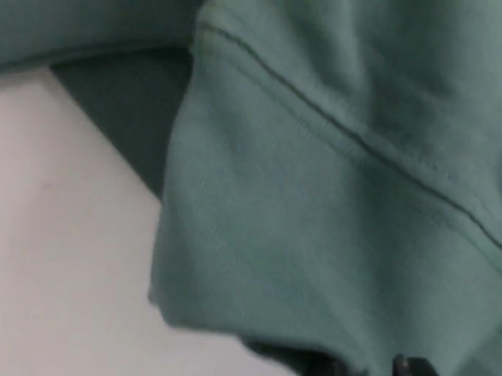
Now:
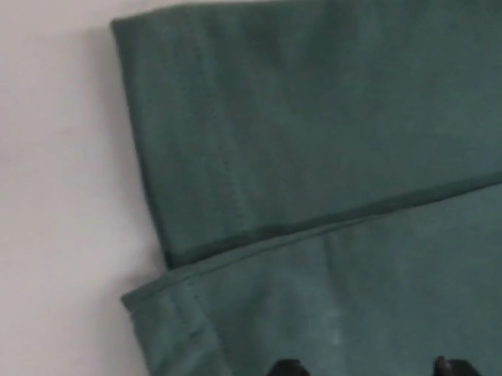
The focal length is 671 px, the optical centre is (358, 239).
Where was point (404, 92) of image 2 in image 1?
out of view
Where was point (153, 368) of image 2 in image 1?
out of view
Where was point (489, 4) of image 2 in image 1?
out of view
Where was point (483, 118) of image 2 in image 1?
out of view
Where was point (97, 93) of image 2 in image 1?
out of view
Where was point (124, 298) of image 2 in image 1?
out of view
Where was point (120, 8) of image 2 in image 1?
out of view
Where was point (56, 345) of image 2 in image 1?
out of view
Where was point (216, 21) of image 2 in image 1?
out of view
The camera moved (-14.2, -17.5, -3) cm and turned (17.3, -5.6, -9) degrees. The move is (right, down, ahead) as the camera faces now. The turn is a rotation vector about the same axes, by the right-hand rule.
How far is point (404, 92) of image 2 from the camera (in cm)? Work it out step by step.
Same point in image 1: out of view, so can't triangulate
Depth by eye ≈ 19.4 cm
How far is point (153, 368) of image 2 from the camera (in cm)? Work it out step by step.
Same point in image 1: out of view, so can't triangulate
Depth by eye ≈ 19.2 cm
